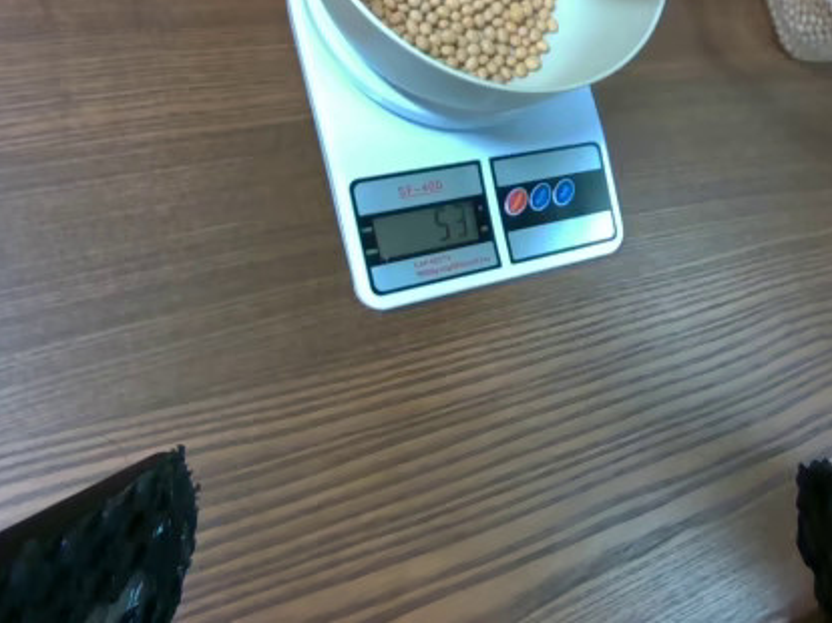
Tell me which way, left or right, the TCP should go for the display.
left

Left or right: which way must the jaws travel to line up with the white scale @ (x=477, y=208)?
left

The display — how far ahead of the fingertips along the approach axis?
9 in

how far till the fingertips are even with the white scale
9 in

